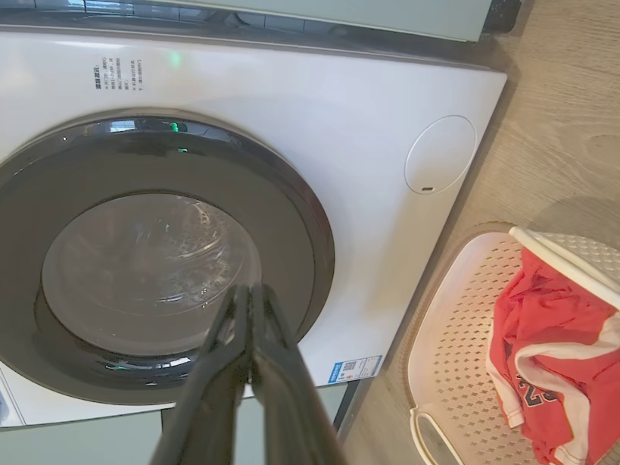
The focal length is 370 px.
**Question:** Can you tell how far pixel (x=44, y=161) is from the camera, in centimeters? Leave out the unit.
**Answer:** 33.7

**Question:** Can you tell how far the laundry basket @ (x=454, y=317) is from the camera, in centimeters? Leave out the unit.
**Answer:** 52.9

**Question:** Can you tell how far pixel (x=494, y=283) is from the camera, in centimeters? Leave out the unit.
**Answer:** 50.0

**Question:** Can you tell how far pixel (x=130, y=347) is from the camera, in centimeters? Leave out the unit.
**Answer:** 54.8

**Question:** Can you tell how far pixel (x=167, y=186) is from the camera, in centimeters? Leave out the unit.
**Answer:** 41.1

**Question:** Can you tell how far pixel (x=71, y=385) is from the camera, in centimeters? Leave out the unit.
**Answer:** 50.2

